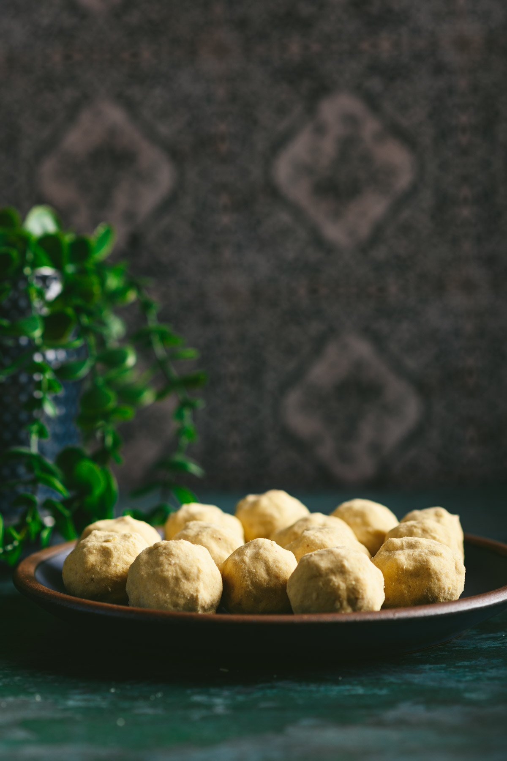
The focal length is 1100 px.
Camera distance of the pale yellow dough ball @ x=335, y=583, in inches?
The pale yellow dough ball @ x=335, y=583 sits about 17.9 inches away.
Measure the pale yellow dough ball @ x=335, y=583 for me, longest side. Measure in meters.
close to 0.040 meters
